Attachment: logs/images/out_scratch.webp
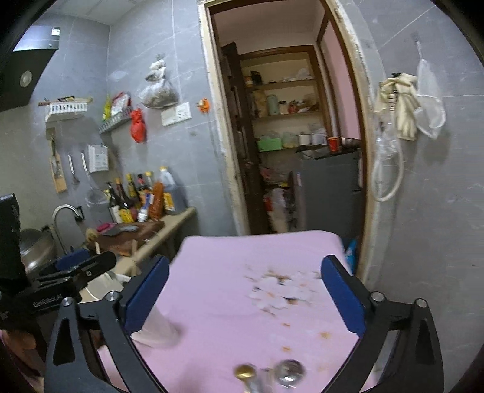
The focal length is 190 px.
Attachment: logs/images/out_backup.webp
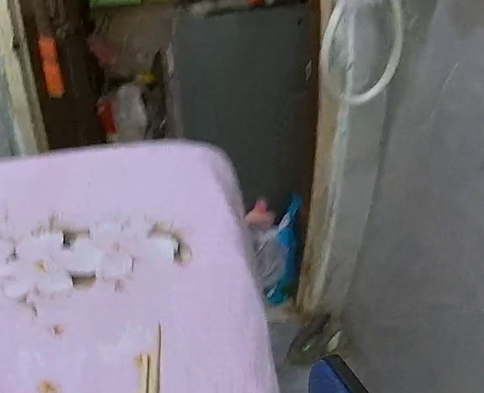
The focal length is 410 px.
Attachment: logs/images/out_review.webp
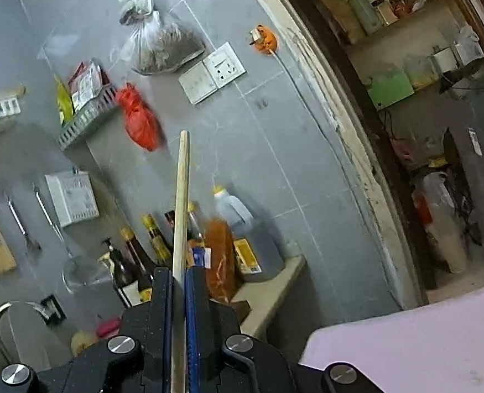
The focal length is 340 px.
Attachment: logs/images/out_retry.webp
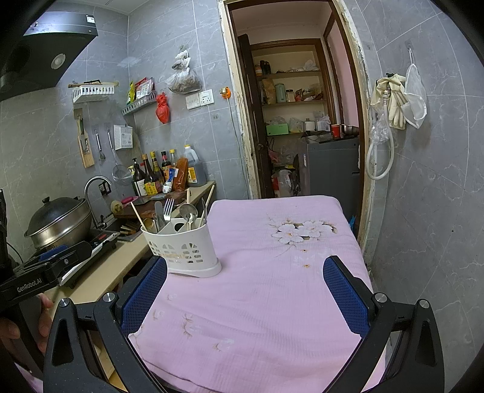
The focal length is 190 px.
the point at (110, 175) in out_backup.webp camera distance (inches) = 18.7
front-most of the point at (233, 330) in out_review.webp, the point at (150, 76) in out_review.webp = point at (233, 330) in out_review.webp
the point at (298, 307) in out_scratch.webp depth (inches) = 12.1
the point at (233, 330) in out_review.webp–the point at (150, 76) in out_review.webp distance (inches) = 35.4
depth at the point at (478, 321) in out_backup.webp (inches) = 22.7
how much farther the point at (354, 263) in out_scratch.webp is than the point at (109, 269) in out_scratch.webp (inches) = 36.1
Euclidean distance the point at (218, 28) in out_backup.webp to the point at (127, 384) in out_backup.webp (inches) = 42.8
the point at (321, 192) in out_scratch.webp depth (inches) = 46.1
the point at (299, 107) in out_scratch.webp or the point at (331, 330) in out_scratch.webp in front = point at (331, 330) in out_scratch.webp
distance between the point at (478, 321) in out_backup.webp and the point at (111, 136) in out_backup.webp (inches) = 63.1
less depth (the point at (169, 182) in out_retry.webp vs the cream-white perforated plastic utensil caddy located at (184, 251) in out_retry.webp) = cream-white perforated plastic utensil caddy located at (184, 251) in out_retry.webp
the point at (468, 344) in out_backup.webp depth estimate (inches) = 23.4
